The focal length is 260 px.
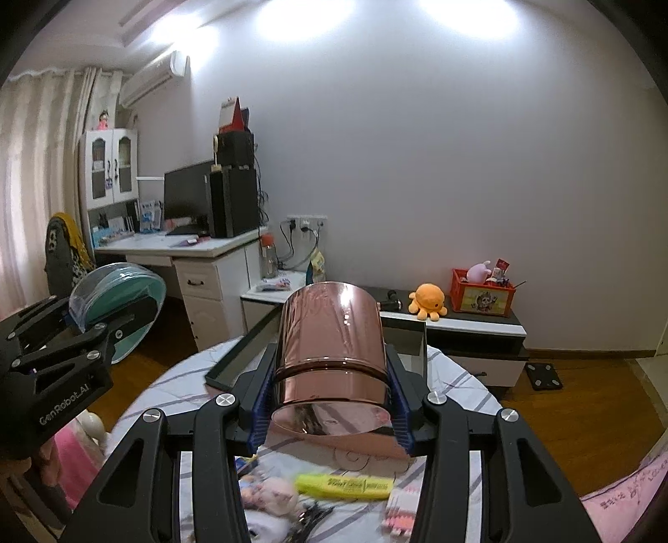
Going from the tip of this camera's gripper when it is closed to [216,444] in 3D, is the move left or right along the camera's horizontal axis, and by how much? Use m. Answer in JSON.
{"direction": "left", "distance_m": 0.031}

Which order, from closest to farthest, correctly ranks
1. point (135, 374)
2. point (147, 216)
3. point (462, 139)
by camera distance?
point (462, 139) < point (135, 374) < point (147, 216)

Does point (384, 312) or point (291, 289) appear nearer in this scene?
point (384, 312)

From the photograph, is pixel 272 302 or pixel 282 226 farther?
pixel 282 226

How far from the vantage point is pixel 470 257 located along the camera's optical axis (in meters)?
1.228

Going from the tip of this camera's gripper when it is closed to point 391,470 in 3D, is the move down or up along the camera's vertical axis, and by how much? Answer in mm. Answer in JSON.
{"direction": "down", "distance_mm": 162}

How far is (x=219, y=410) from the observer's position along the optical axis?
6.8 cm

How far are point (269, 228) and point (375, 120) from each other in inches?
34.46

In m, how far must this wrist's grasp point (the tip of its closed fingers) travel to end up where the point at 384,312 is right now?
1.048

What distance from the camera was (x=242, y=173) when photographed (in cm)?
122.0

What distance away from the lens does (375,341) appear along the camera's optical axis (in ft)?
0.304

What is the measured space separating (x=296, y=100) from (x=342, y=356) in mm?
1538

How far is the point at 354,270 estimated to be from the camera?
1452 mm

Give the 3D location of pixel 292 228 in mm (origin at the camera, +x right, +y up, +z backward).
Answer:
(-207, 334, -1456)

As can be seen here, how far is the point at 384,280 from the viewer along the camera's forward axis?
1.420 meters

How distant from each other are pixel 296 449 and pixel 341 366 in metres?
0.238

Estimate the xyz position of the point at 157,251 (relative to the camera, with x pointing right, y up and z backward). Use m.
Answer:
(-0.912, 0.184, -1.149)

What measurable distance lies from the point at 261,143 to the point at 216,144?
0.313 m

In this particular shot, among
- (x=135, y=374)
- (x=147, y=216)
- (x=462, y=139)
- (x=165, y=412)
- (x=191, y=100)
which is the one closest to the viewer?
(x=165, y=412)

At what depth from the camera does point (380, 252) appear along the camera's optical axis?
4.491 ft

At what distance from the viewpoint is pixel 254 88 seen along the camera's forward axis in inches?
47.09

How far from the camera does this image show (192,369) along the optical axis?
14.42 inches

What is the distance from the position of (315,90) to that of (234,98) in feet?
1.479

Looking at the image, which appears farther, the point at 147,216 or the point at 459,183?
the point at 147,216

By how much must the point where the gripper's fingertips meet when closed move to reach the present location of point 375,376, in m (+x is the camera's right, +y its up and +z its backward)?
(0.015, 0.006, 0.048)

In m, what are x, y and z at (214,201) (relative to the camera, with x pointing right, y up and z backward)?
(-0.580, 0.428, -1.170)

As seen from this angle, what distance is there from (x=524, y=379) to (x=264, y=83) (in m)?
2.367
